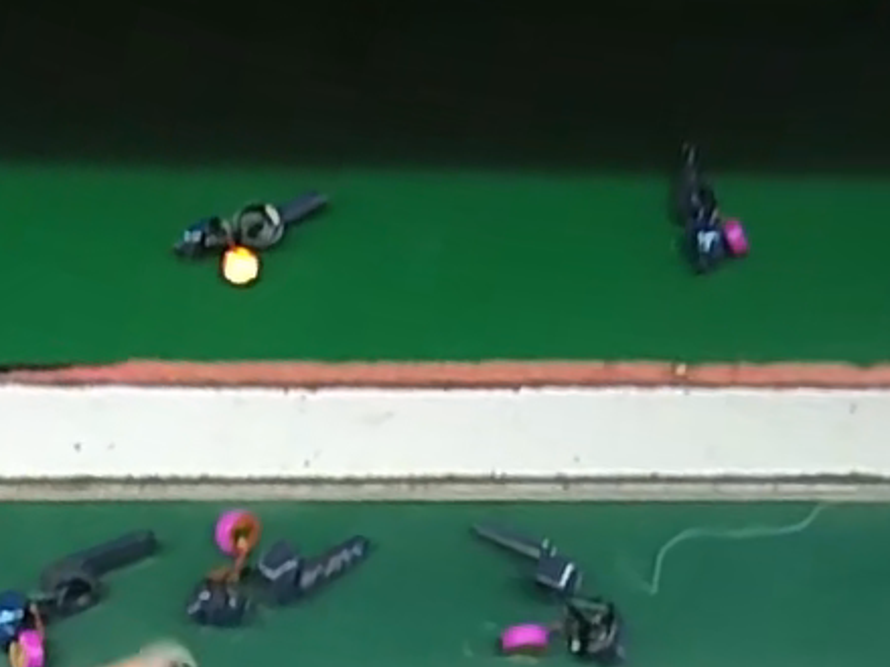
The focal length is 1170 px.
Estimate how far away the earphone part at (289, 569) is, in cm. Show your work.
Edges: (186, 618), (370, 542)
Physical size ≈ 5.7 cm
Size in the image = √((370 − 186)² + (618 − 542)²) = 199 px
Distance = focal length × physical size / size in the image = 1170 × 5.7 / 199 = 33.5 cm
